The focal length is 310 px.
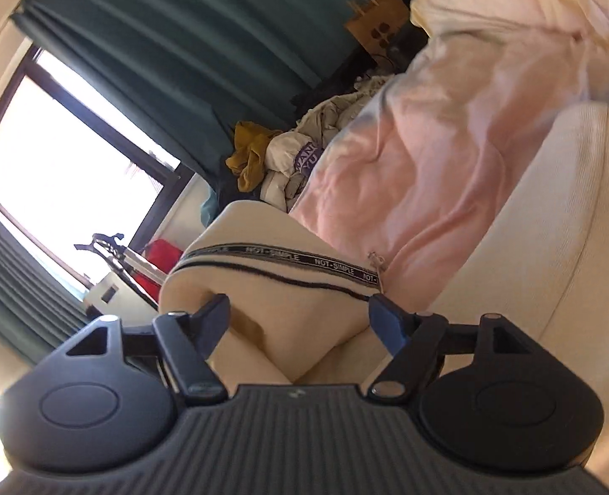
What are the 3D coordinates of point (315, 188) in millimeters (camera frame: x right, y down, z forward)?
(16, -85, 445)

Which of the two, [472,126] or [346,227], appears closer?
[472,126]

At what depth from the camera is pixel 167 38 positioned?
1144 mm

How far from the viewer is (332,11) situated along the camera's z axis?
4.225ft

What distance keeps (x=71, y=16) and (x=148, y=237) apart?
1338 mm

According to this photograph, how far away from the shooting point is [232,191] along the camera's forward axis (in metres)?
1.156

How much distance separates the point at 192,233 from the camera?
4.982 ft

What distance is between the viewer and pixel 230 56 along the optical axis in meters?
1.248

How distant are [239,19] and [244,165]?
2.603 feet

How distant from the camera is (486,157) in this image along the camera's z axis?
222 millimetres

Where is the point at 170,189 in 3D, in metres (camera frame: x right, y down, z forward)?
(-0.707, -0.297, 1.527)

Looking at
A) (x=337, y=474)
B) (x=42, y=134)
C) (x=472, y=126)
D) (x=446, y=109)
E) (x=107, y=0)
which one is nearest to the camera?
(x=337, y=474)

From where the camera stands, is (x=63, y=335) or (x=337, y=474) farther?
(x=63, y=335)

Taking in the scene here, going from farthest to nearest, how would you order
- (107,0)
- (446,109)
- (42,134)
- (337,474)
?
(42,134)
(107,0)
(446,109)
(337,474)

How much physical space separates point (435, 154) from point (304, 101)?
0.983 metres

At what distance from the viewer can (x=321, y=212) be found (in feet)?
1.311

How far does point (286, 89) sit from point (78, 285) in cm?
155.5

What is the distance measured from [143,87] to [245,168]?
708 mm

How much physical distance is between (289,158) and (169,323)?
915mm

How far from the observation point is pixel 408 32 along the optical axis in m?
0.713

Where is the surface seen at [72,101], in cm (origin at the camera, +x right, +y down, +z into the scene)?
(-132.1, -80.2, 126.8)

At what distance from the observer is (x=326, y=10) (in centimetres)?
127.9

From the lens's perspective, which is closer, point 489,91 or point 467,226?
point 467,226
